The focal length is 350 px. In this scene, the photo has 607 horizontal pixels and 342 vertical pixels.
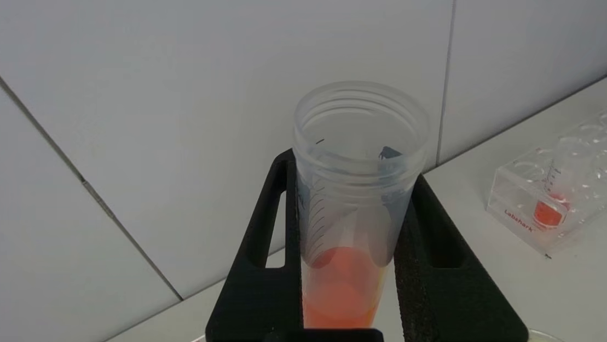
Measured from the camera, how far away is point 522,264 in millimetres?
392

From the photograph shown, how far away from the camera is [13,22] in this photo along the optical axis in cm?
22.2

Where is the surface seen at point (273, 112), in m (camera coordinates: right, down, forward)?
(-0.029, -0.057, 0.348)

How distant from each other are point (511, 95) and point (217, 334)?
0.568 meters

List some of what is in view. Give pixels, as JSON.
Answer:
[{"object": "clear test tube", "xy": [357, 193]}]

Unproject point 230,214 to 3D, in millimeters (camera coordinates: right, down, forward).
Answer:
(-82, 48, 397)

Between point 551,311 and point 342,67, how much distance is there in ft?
1.076

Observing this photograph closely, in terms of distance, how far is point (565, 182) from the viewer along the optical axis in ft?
1.103

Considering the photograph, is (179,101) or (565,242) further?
(565,242)

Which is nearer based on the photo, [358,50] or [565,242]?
[358,50]

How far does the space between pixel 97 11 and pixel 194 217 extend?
0.209 meters

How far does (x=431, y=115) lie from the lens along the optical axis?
46.2 centimetres

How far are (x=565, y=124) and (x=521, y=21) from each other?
0.198 m

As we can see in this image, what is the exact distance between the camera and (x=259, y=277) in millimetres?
76

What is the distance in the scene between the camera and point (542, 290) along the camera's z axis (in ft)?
1.208

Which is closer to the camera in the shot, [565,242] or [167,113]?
[167,113]

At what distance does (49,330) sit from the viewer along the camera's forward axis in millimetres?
370

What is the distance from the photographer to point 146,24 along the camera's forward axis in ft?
0.836
